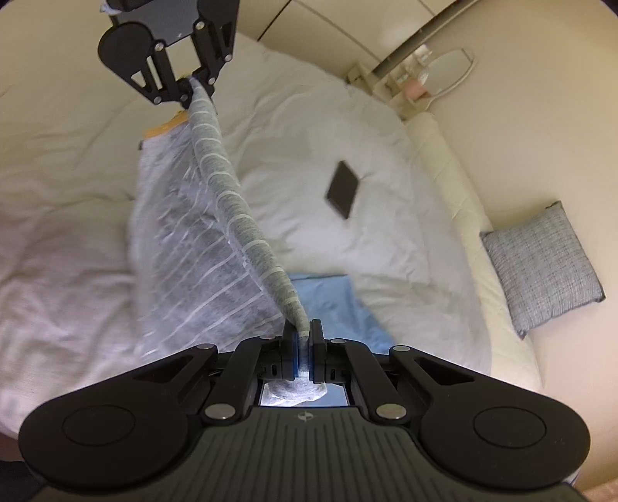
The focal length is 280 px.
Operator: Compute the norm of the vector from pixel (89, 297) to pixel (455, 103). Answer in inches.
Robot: 72.8
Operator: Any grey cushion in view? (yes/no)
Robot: Yes.
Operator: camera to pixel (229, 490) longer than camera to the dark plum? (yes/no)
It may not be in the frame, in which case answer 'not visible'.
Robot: not visible
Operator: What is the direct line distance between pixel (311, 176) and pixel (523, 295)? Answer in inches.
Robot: 32.3
